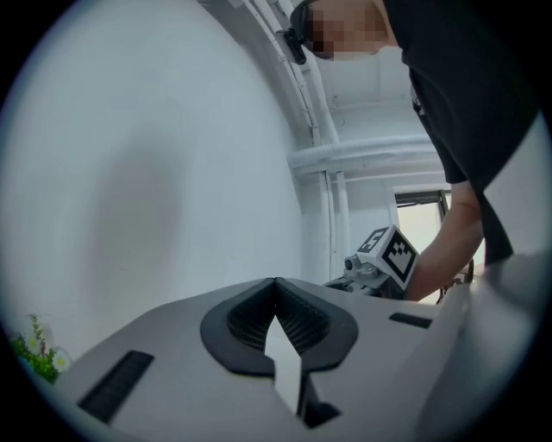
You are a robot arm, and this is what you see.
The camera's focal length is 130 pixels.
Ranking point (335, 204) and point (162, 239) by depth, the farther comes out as point (335, 204).
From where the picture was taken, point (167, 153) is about 29.6 centimeters away.
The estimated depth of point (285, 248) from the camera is 107.5 centimeters.
